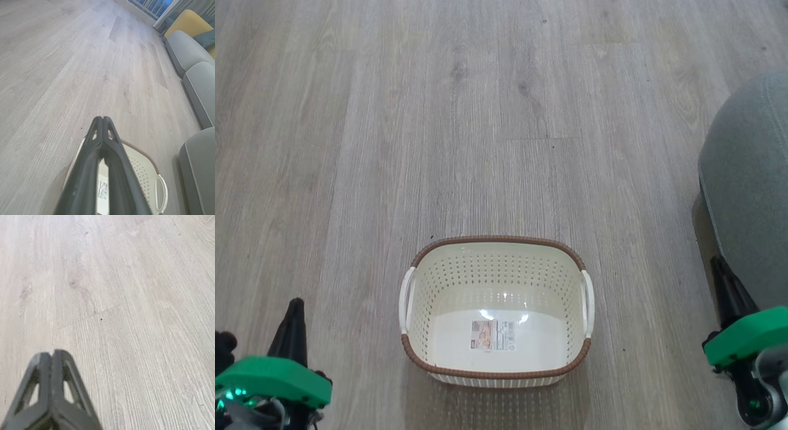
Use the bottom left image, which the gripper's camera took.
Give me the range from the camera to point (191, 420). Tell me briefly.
The range from the camera to point (191, 420) is 59.7 centimeters.
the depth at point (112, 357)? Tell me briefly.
Looking through the camera, point (112, 357) is about 74.4 centimeters away.
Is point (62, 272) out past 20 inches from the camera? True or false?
True.
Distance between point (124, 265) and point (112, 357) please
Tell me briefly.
Taking depth into account, point (124, 265) and point (112, 357) are 30.8 centimeters apart.
